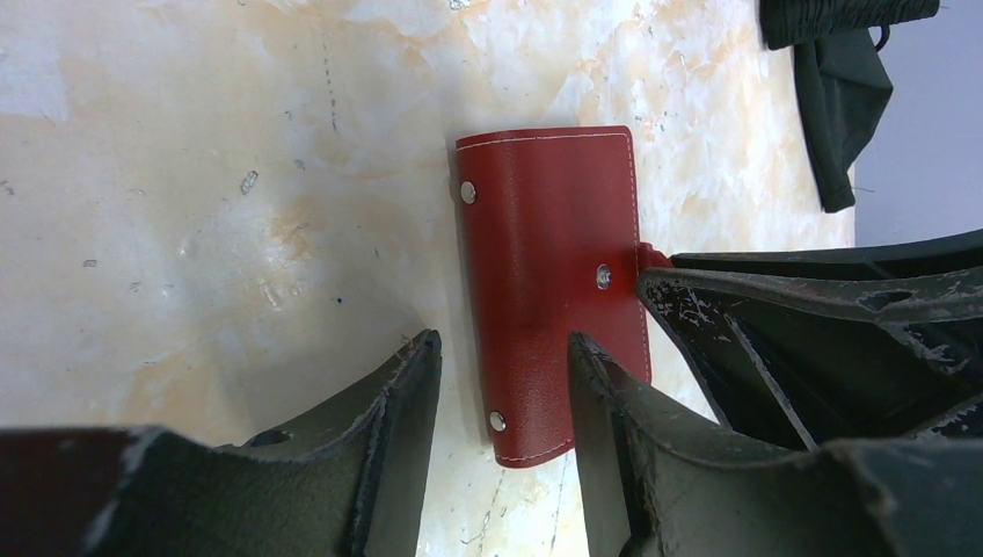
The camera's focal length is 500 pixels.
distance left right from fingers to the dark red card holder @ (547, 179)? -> right: 0.015 meters
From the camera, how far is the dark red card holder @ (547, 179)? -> 0.157 meters
